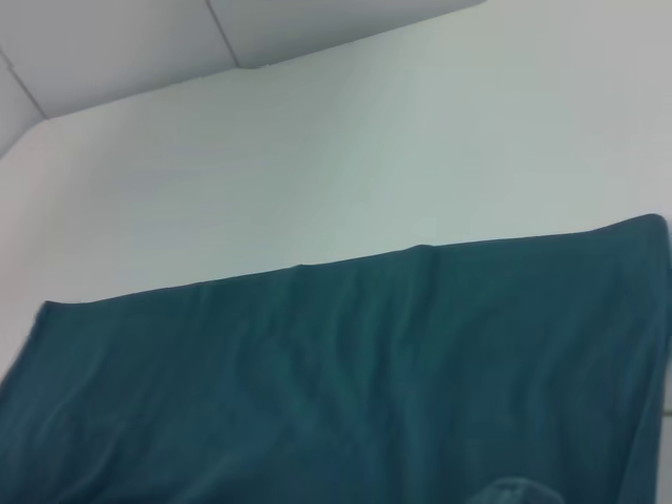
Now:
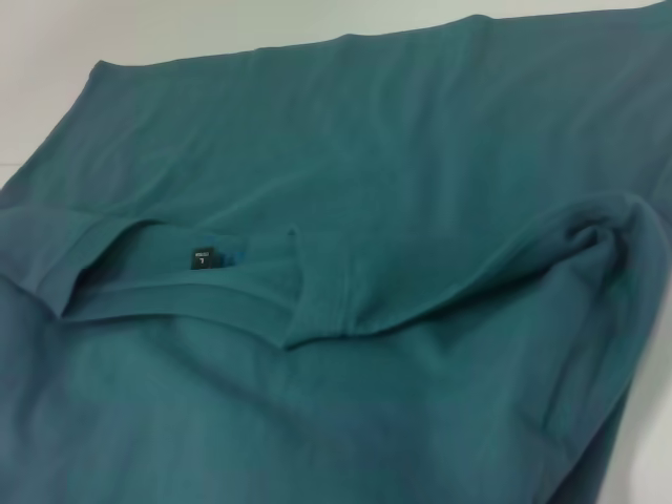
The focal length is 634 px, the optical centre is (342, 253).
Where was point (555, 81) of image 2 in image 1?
[511, 327]
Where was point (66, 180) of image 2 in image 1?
[10, 455]
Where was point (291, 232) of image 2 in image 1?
out of view
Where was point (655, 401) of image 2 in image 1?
out of view
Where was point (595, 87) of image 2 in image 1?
[552, 337]
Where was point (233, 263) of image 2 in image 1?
out of view
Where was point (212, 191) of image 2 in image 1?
[164, 472]
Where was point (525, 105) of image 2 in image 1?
[484, 358]
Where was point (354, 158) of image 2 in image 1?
[313, 425]
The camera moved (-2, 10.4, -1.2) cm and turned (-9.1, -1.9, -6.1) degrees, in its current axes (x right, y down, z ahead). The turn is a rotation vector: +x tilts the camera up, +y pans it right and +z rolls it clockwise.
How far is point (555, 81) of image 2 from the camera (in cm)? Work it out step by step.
Match in image 1: (511, 327)
Lens distortion: small
Corrected for the turn = (511, 327) rotated by (9.1, 1.9, 6.1) degrees = (529, 245)
Parallax in y = 245 − 81 = 164 px
Pixels from centre = 245 − 253 = -8 px
Depth = (focal length × move down − pixels from centre × move ahead) / parallax = (634 × 10.4 − (-8) × (-1.2)) / 164 = (6593.6 − 9.6) / 164 = 6584 / 164 = 40.1 cm
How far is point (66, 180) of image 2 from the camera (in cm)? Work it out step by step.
Match in image 1: (10, 455)
Lens distortion: small
Corrected for the turn = (10, 455) rotated by (9.1, 1.9, 6.1) degrees = (33, 313)
Parallax in y = 313 − 180 = 133 px
Pixels from centre = 313 − 253 = 60 px
Depth = (focal length × move down − pixels from centre × move ahead) / parallax = (634 × 10.4 − 60 × (-1.2)) / 133 = (6593.6 − (-72)) / 133 = 6665.6 / 133 = 50.1 cm
